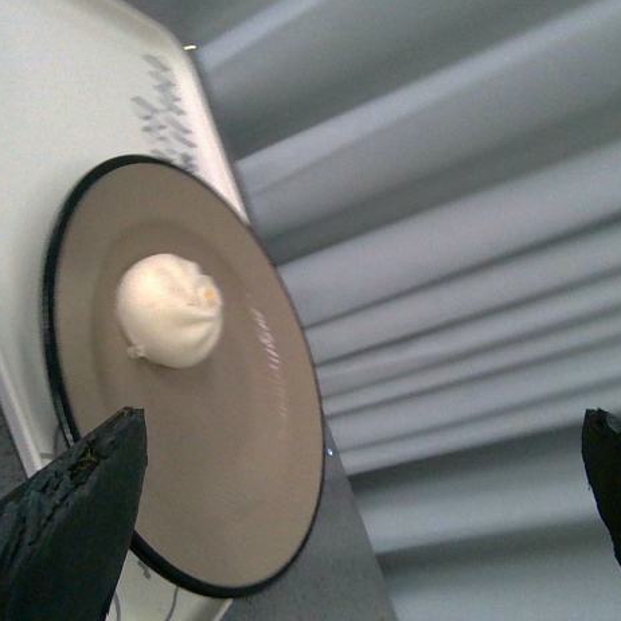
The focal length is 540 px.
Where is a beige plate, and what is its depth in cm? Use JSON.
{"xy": [234, 422], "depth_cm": 31.9}
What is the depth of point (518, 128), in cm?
43.3
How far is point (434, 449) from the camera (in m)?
0.488
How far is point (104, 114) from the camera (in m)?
0.358
